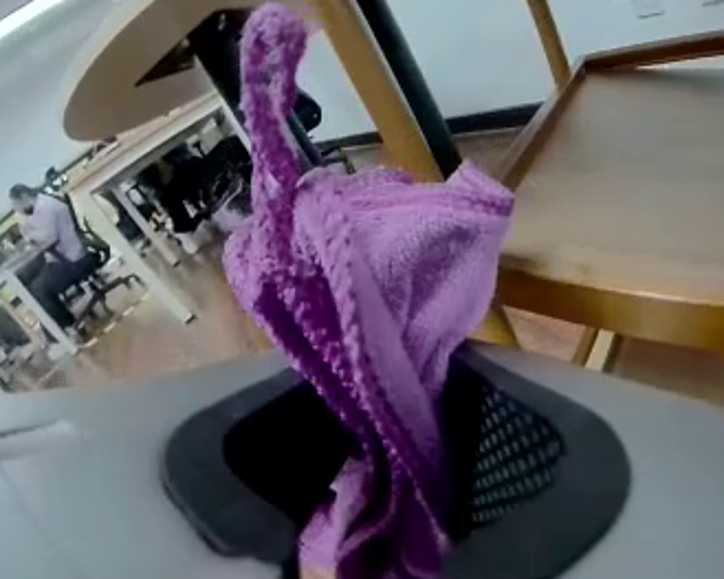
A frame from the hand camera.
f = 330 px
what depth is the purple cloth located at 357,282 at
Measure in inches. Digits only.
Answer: 3.0
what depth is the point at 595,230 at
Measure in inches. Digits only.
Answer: 5.1
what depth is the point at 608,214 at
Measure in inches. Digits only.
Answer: 5.2
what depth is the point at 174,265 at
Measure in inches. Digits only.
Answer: 89.9
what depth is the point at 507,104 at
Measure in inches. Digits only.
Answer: 45.0
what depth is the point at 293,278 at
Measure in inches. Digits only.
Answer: 3.1
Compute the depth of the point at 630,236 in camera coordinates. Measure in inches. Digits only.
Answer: 4.7
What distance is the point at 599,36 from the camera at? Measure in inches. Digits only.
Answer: 25.6
